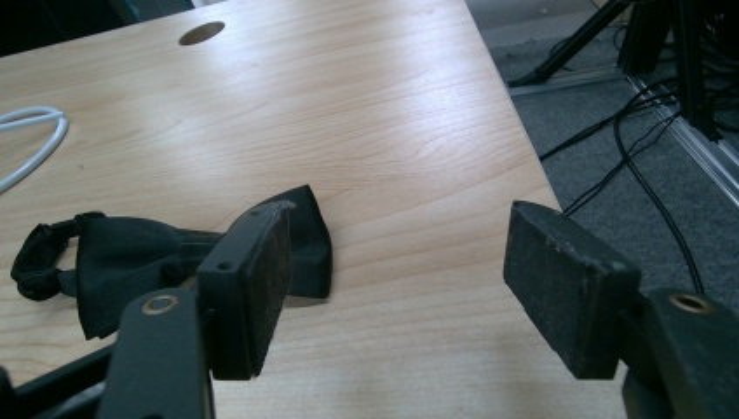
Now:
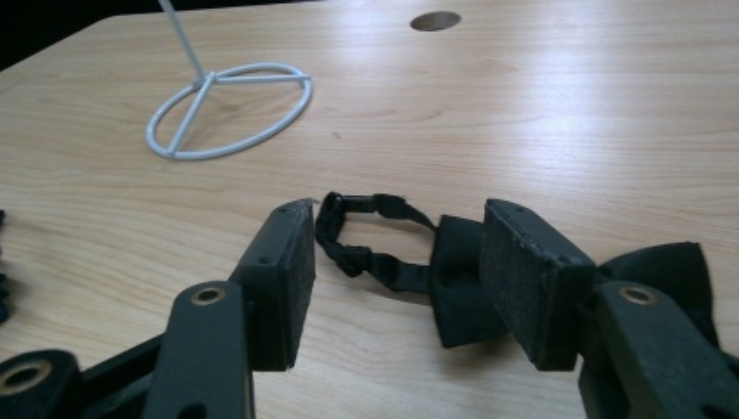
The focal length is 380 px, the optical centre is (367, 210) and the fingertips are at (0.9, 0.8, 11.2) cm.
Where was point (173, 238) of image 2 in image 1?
out of view
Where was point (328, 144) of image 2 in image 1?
[70, 177]
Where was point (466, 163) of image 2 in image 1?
[188, 163]
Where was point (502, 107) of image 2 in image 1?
[235, 103]
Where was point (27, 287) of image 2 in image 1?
out of view
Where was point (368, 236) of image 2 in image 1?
[71, 258]
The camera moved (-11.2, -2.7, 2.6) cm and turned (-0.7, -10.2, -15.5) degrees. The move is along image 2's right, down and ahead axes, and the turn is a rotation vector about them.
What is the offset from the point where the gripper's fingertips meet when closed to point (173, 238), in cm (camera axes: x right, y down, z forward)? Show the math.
In image 1: out of view, so can't triangulate
Depth by eye ≈ 21.4 cm
Right of the camera = (x - centre x) × depth / focal length = (173 - 367) × 21.4 / 380 = -10.9 cm
Down from the camera = (y - centre y) × depth / focal length = (238 - 210) × 21.4 / 380 = 1.6 cm
From the fingertips = (right, down, depth) - fingertips = (-10.9, 1.6, 21.4) - (0.9, 0.8, 11.2) = (-11.8, 0.8, 10.2) cm
Would closing now pinch that exact spot? no
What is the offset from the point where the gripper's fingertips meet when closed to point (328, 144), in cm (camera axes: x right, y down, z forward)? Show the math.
In image 1: (70, 177)
Lens distortion: small
With the camera's turn undone = (70, 177) rotated by (0.7, 10.2, 15.5) degrees = (183, 115)
Parallax in x = 183 - 328 = -145 px
Pixels from centre = 183 - 367 = -184 px
Depth = (focal length × move right - pixels from centre × move ahead) / parallax = (380 × (-11.2) - (-184) × 2.6) / (-145) = (-4256 - (-478.4)) / (-145) = -3777.6 / (-145) = 26.1 cm
Right of the camera = (x - centre x) × depth / focal length = (328 - 367) × 26.1 / 380 = -2.7 cm
Down from the camera = (y - centre y) × depth / focal length = (144 - 210) × 26.1 / 380 = -4.5 cm
From the fingertips = (right, down, depth) - fingertips = (-2.7, -4.5, 26.1) - (0.9, 0.8, 11.2) = (-3.6, -5.3, 14.9) cm
Would closing now pinch that exact spot? no
